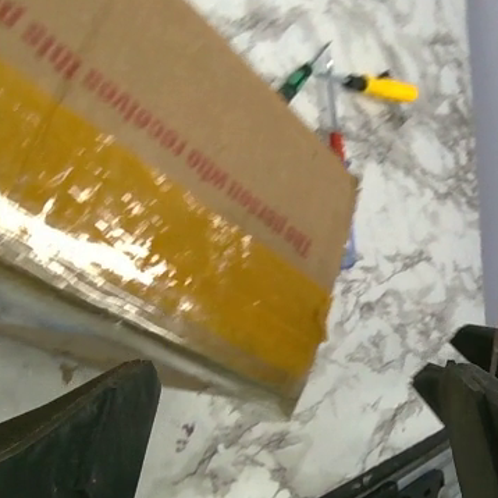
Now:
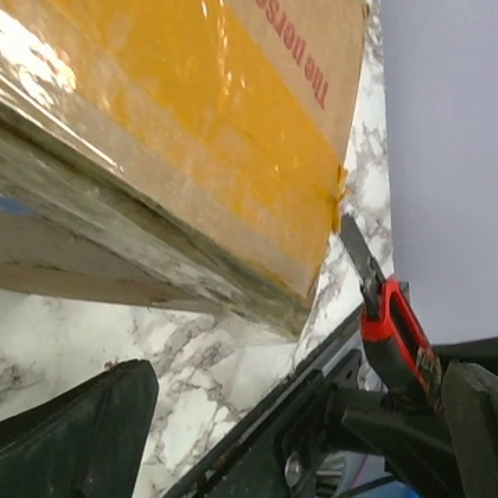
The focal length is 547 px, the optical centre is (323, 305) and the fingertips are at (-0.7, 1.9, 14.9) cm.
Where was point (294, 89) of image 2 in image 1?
[273, 250]
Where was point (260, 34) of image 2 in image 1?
[243, 222]
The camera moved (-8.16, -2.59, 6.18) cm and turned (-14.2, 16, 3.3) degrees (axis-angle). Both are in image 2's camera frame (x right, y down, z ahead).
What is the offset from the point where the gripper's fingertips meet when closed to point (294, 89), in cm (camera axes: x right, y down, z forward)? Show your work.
Same point in image 1: (273, 250)
Lens distortion: small
With the camera's turn undone = (273, 250) rotated by (14.2, -16, -3.3) degrees = (94, 105)
Parallax in x = 94 - 294 = -200 px
Pixels from centre = 94 - 323 = -229 px
Depth = (focal length * move right - pixels from centre * move ahead) / parallax = (547 * (-8.16) - (-229) * 6.18) / (-200) = (-4463.52 - (-1415.22)) / (-200) = -3048.3 / (-200) = 15.2 cm
Right of the camera = (x - centre x) * depth / focal length = (294 - 323) * 15.2 / 547 = -0.8 cm
Down from the camera = (y - centre y) * depth / focal length = (89 - 305) * 15.2 / 547 = -6.0 cm
Offset = (right, down, depth) - fingertips = (-0.8, -6.0, 15.2) - (-0.7, 1.9, 14.9) = (-0.1, -7.9, 0.3) cm
Would closing now pinch that exact spot? no
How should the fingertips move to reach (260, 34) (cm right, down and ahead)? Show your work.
Same point in image 1: (243, 222)
Lens distortion: small
With the camera's turn undone = (243, 222) rotated by (14.2, -16, -3.3) degrees = (52, 70)
Parallax in x = 52 - 260 = -208 px
Pixels from centre = 52 - 323 = -271 px
Depth = (focal length * move right - pixels from centre * move ahead) / parallax = (547 * (-8.16) - (-271) * 6.18) / (-208) = (-4463.52 - (-1674.78)) / (-208) = -2788.74 / (-208) = 13.4 cm
Right of the camera = (x - centre x) * depth / focal length = (260 - 323) * 13.4 / 547 = -1.5 cm
Down from the camera = (y - centre y) * depth / focal length = (34 - 305) * 13.4 / 547 = -6.6 cm
Offset = (right, down, depth) - fingertips = (-1.5, -6.6, 13.4) - (-0.7, 1.9, 14.9) = (-0.8, -8.5, -1.5) cm
Would closing now pinch that exact spot? no
